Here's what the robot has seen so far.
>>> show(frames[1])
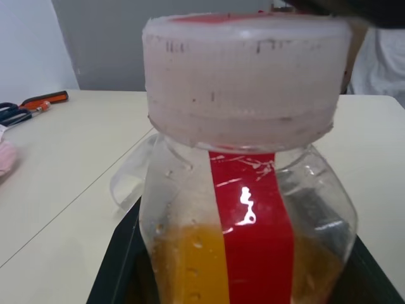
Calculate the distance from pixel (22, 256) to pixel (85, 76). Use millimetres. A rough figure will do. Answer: about 631 mm
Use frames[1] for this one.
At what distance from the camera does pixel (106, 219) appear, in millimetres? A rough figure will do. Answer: about 238 mm
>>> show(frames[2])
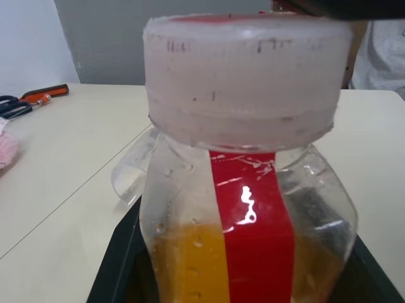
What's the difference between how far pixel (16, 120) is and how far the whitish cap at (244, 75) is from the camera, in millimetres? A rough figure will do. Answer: about 398 mm
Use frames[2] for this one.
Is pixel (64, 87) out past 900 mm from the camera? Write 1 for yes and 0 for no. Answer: 0
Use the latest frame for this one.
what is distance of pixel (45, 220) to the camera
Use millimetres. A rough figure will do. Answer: about 232 mm
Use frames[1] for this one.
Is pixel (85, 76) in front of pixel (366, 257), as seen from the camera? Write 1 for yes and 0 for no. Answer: 0
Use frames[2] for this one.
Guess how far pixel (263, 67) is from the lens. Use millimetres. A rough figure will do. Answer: about 59 mm
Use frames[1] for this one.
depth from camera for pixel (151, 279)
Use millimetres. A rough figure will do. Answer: about 63 mm
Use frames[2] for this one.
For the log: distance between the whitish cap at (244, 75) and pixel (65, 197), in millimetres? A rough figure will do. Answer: about 258 mm
